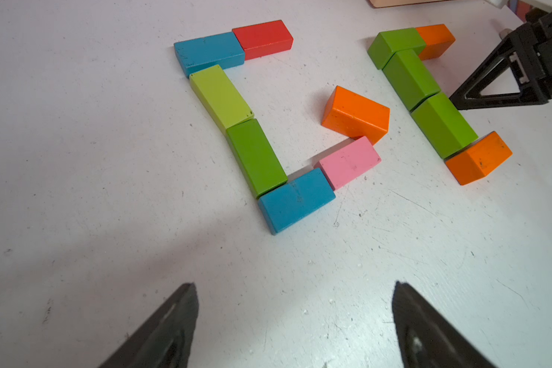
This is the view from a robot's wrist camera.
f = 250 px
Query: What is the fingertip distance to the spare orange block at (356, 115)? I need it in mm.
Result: 176 mm
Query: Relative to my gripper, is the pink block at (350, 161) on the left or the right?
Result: Right
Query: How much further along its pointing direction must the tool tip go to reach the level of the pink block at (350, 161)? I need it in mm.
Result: 141 mm
